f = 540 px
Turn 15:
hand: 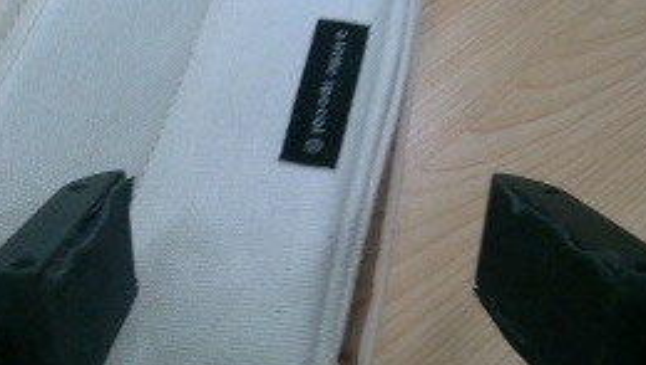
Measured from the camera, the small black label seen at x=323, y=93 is 17.2 centimeters away.
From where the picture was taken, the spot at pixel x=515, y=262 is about 9.5 centimeters away.
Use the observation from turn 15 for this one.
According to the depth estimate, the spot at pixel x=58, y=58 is 16.2 centimeters from the camera.
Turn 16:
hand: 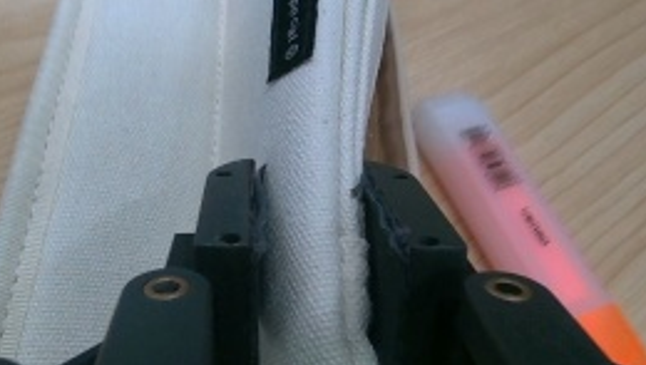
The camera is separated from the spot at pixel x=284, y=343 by 9.5 centimeters.
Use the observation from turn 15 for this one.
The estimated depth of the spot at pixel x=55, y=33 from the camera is 16.5 centimeters.
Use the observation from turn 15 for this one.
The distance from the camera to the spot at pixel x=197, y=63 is 17.3 centimeters.
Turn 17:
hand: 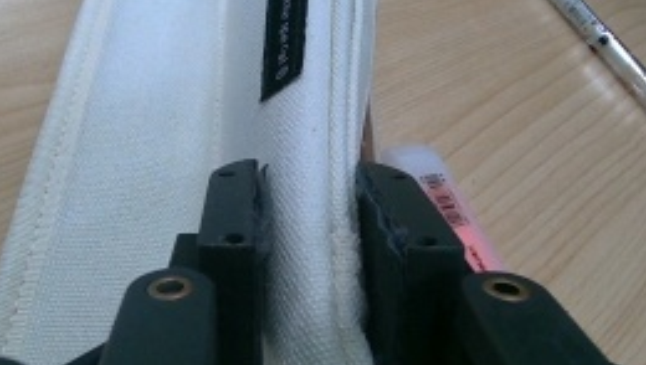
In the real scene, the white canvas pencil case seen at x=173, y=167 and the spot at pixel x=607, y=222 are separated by 18.7 centimeters, point to point.
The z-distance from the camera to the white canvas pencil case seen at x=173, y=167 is 18.0 centimeters.
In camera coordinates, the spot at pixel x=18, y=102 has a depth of 18.7 centimeters.
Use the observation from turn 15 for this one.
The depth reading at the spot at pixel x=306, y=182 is 15.7 centimeters.
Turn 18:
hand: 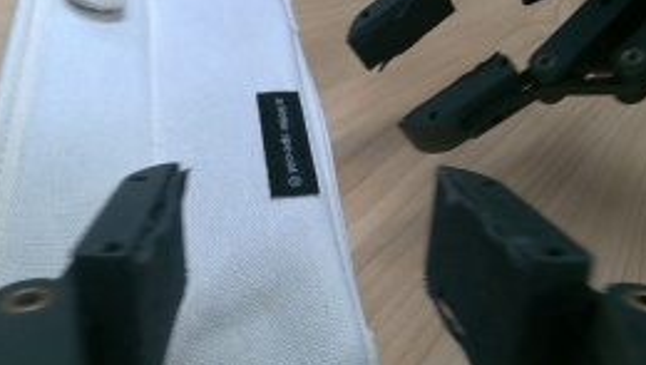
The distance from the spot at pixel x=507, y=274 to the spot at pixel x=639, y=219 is 23.7 centimeters.
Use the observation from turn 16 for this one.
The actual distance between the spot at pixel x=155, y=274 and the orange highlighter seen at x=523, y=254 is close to 12.0 centimeters.
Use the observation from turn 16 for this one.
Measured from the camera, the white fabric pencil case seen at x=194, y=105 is 18.1 centimeters away.
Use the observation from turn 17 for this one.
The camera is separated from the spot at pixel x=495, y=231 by 22.1 centimeters.
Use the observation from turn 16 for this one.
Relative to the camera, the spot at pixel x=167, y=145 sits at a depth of 17.3 centimeters.
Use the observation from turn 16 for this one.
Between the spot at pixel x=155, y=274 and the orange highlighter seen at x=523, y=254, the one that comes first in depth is the spot at pixel x=155, y=274.
